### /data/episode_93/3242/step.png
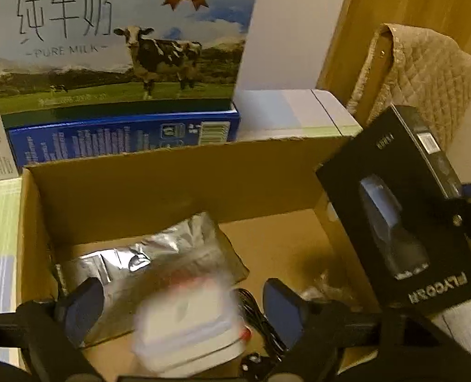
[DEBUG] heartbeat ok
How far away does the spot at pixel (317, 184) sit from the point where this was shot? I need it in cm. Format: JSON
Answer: {"estimate_cm": 41.7}
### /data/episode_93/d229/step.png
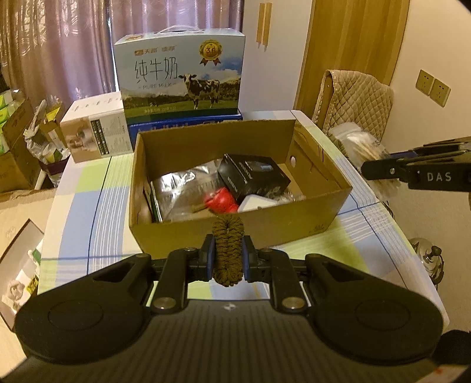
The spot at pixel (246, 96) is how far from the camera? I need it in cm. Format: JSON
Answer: {"estimate_cm": 130.7}
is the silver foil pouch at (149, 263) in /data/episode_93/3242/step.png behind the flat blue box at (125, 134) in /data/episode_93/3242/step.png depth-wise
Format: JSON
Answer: {"estimate": false}
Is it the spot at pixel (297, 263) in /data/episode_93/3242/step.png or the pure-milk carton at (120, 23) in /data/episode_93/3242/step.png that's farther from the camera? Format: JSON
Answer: {"estimate": "spot at pixel (297, 263) in /data/episode_93/3242/step.png"}
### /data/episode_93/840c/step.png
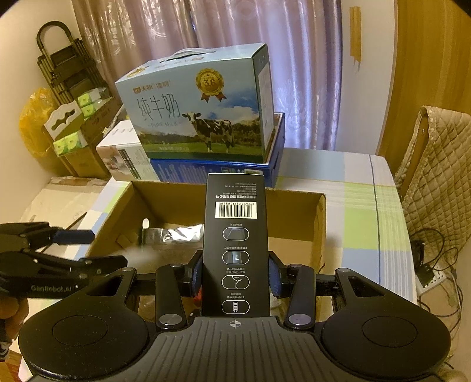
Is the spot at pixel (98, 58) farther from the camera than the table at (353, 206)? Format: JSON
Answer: {"estimate": true}
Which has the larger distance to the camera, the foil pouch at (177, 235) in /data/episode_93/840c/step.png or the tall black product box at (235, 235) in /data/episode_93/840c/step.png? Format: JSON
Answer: {"estimate": "foil pouch"}
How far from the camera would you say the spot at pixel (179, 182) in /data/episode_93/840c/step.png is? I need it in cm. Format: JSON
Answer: {"estimate_cm": 50.9}
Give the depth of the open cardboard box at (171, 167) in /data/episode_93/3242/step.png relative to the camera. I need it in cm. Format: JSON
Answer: {"estimate_cm": 30.9}
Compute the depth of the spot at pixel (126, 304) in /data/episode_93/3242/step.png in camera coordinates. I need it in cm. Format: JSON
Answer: {"estimate_cm": 29.3}
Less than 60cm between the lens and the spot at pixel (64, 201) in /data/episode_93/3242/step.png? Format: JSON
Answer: {"estimate": true}
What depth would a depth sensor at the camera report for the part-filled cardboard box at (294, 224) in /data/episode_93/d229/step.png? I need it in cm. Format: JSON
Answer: {"estimate_cm": 33.9}
